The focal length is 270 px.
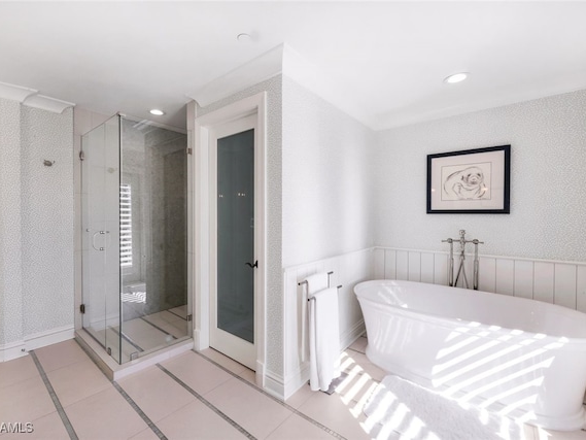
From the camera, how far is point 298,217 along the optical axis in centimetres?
210

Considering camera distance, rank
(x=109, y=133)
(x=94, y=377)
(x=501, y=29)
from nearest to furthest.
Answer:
(x=501, y=29) < (x=94, y=377) < (x=109, y=133)

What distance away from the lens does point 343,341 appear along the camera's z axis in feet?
8.84

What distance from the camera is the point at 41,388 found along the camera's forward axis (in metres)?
2.03

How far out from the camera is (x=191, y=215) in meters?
2.77

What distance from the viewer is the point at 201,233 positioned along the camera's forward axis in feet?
8.58

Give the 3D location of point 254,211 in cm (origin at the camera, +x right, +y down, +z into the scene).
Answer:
(-33, -7, 228)

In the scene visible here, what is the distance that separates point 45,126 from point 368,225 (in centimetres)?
363

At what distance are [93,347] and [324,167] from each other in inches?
109

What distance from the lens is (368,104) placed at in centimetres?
284

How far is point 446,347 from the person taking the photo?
1.97m

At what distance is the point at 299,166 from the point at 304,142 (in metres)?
0.22

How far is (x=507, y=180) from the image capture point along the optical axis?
2553 millimetres

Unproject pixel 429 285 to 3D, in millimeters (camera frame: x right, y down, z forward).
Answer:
(1407, 679, 2750)

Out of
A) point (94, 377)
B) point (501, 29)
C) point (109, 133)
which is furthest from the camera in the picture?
point (109, 133)

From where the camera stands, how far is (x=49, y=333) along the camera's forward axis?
9.04 feet

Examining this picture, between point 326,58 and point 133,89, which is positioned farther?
point 133,89

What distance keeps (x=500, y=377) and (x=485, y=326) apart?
36cm

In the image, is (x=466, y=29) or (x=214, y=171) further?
(x=214, y=171)

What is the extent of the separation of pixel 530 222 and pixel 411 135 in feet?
4.74

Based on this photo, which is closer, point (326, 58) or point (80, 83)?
point (326, 58)

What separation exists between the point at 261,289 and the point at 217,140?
1473 mm

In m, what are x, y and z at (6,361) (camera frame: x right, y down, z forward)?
(-2.60, 1.28, 2.41)
